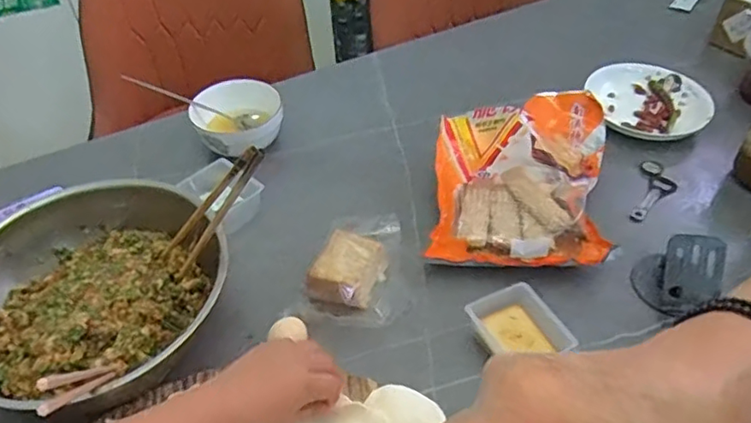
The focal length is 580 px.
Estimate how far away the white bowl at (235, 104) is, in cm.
81.3
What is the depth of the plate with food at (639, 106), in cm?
87.2
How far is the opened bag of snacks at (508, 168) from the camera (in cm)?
71.7
